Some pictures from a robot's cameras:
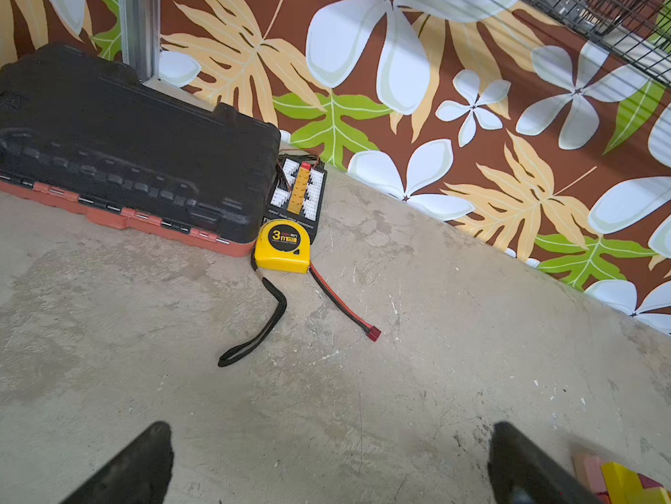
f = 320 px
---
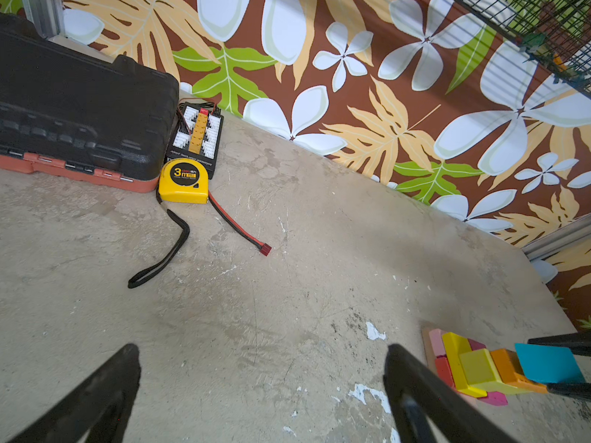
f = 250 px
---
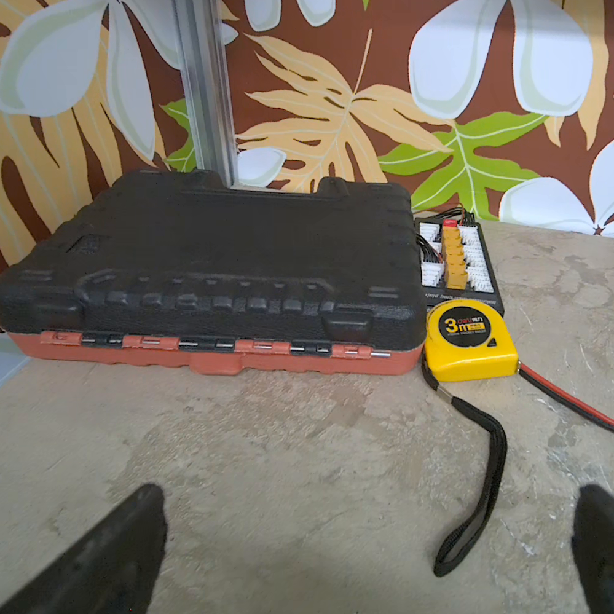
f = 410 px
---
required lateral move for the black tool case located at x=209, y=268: left
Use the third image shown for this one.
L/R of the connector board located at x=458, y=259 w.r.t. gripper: right
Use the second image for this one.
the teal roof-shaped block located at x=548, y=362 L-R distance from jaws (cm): 27 to the right
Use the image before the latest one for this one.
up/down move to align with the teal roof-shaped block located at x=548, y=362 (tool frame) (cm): 13 down
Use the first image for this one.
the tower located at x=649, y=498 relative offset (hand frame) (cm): 27 to the right / 20 down / 9 forward
